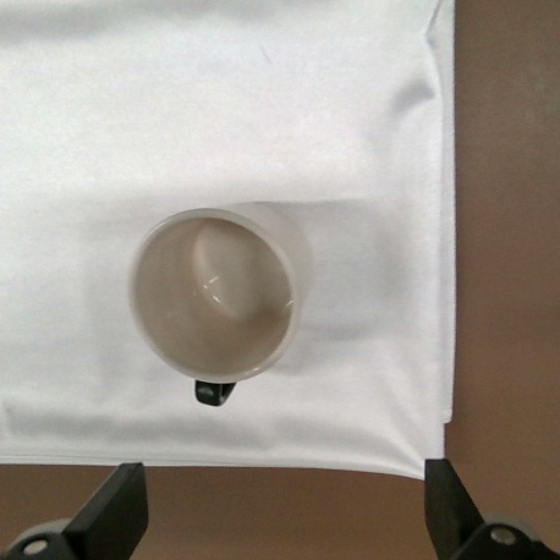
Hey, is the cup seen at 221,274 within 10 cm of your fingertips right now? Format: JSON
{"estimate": false}
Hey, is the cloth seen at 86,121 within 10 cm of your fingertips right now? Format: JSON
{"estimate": false}
